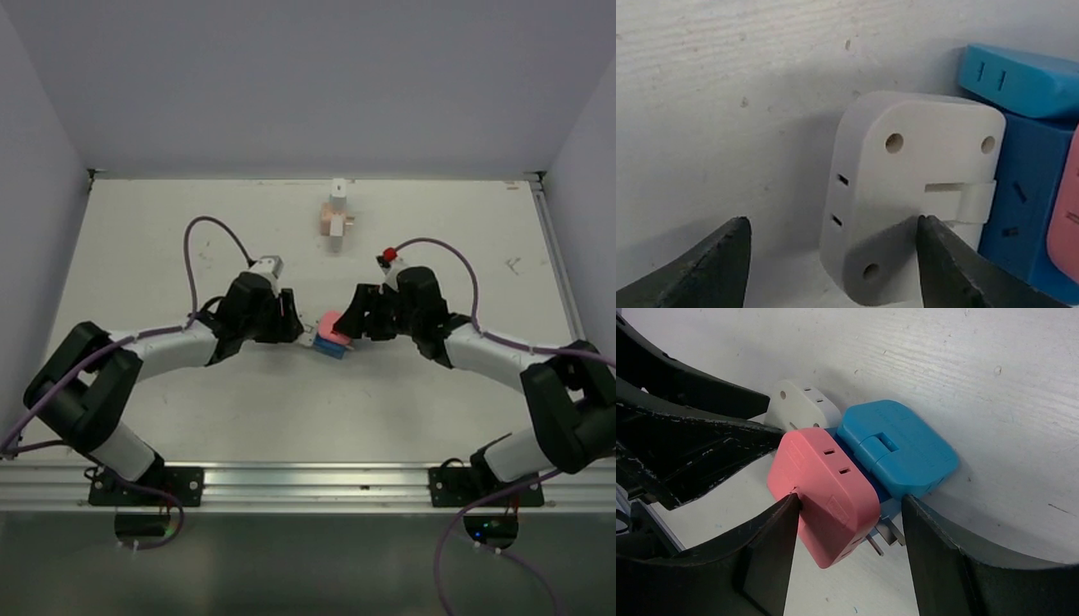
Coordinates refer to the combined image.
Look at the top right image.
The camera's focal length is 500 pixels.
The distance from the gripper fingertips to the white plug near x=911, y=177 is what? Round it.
Approx. 3 centimeters
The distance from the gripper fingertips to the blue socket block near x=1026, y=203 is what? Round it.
Approx. 6 centimeters
